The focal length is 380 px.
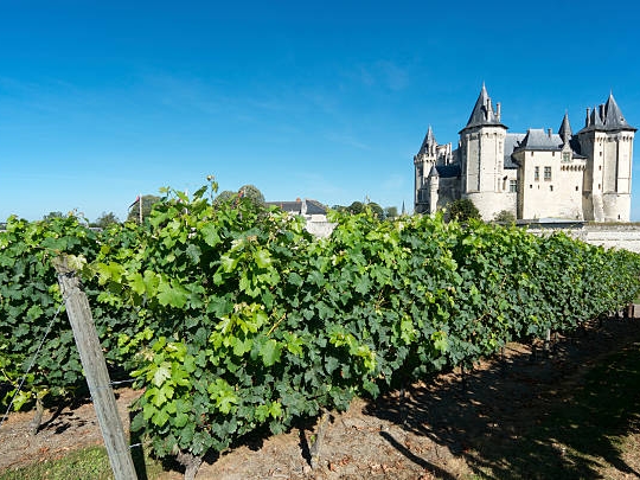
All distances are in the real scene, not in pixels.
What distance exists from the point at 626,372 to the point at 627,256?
12.8 metres

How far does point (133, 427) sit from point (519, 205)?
60969mm

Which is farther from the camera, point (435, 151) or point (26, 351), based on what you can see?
point (435, 151)

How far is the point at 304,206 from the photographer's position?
189 feet

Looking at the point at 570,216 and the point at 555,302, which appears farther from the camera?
the point at 570,216

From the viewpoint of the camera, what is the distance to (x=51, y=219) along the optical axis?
6283 millimetres

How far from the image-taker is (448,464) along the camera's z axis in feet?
14.3

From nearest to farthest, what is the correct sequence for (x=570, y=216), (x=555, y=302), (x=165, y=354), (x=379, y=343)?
(x=165, y=354) → (x=379, y=343) → (x=555, y=302) → (x=570, y=216)

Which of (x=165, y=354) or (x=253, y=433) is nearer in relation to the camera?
(x=165, y=354)

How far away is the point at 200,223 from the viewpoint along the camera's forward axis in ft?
11.3

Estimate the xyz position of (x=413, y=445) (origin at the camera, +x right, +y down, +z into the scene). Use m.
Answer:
(1.19, 2.61, 4.83)

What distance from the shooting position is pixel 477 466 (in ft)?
13.9

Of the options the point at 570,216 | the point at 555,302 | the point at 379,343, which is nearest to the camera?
the point at 379,343

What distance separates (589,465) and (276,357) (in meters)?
3.66

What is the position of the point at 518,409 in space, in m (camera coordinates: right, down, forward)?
(3.11, 2.65, 5.87)

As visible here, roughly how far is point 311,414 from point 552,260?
7.40m

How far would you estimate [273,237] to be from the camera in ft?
12.8

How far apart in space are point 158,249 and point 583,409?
6242mm

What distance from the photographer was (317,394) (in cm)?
427

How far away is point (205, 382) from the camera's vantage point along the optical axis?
143 inches

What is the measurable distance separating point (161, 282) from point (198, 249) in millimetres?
434

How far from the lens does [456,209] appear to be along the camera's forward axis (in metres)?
50.0

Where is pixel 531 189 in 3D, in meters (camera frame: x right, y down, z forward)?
(30.67, -7.37, 54.25)
